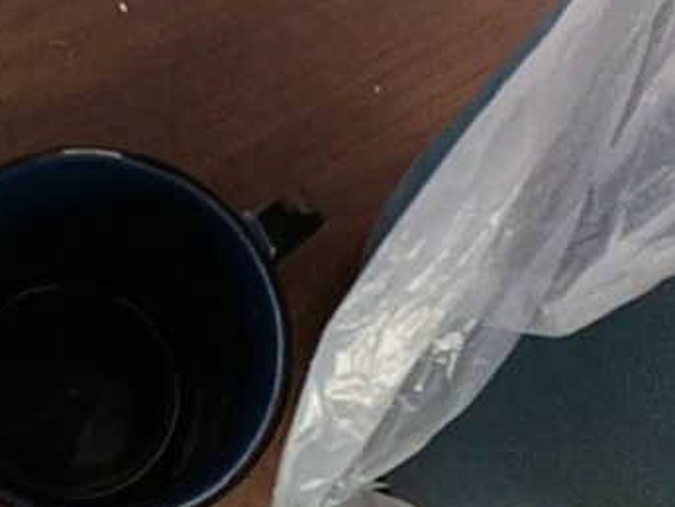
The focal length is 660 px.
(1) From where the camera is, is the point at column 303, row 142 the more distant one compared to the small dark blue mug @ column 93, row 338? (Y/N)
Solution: Y
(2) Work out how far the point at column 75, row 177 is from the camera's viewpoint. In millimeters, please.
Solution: about 151 mm
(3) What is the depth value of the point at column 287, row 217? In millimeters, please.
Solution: about 179 mm
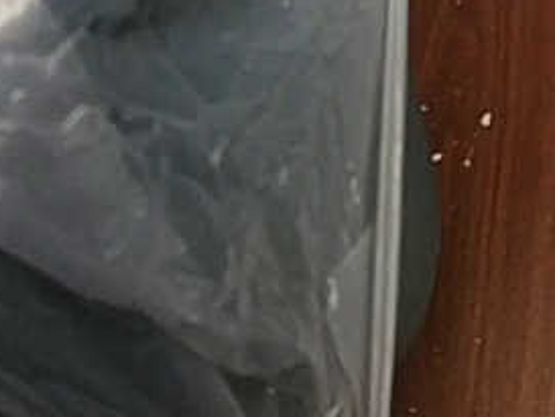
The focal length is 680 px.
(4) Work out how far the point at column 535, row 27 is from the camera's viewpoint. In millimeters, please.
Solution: about 338 mm
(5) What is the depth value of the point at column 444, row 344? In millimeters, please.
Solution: about 296 mm
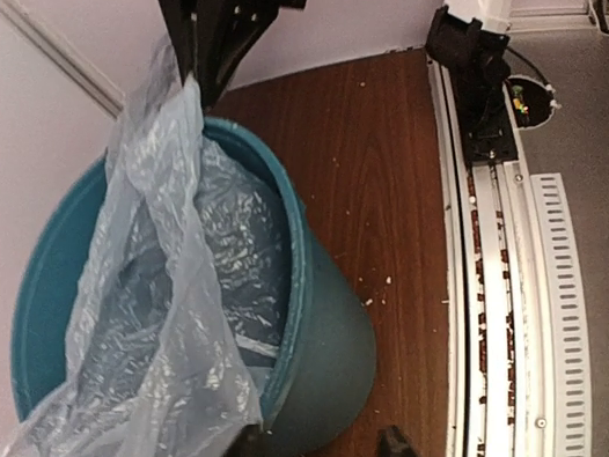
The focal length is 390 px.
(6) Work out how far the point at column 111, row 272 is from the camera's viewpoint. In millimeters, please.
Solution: about 210 mm
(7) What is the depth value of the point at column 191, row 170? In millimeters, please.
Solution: about 197 mm
